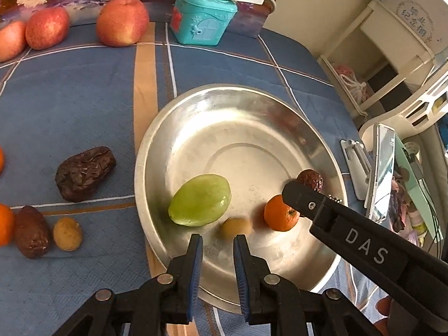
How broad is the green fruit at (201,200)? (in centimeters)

4.7cm

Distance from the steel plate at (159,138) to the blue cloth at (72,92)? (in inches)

5.0in

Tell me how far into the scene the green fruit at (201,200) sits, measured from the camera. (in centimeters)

15.0cm

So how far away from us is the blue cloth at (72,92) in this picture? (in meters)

0.166m

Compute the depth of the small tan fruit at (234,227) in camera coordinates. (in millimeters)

174mm

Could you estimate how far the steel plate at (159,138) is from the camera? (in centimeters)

16.2cm

